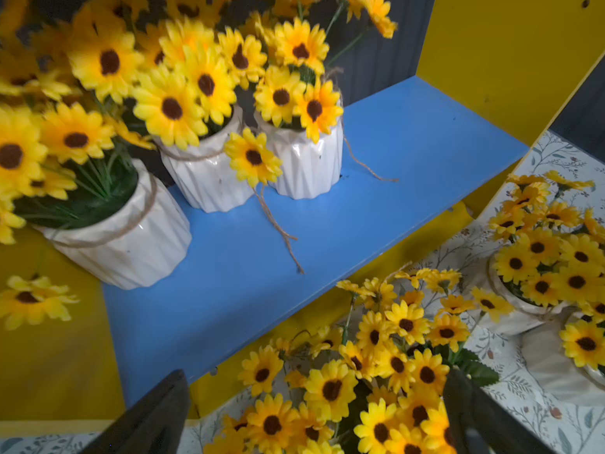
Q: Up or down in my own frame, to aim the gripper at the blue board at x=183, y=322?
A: down
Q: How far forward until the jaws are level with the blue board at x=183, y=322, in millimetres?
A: ~108 millimetres
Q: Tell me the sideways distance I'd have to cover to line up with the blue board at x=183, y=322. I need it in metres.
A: 0.114 metres left
